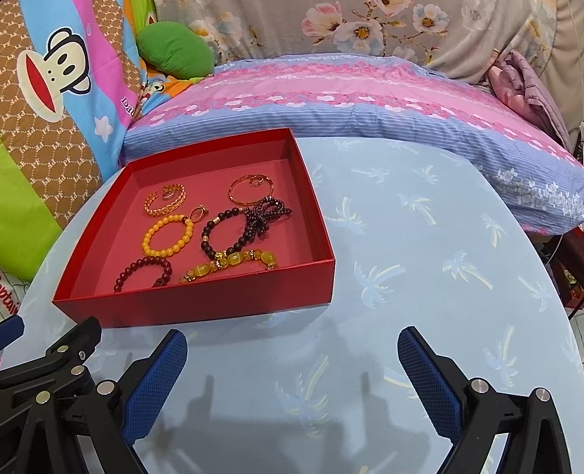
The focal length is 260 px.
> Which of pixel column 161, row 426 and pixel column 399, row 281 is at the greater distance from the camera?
Pixel column 399, row 281
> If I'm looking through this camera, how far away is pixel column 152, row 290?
Roughly 15.3 cm
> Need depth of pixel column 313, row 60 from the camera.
Roughly 91.6 cm
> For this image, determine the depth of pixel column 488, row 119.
Roughly 48.7 cm
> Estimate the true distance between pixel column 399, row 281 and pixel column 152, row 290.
Roughly 18.9 cm
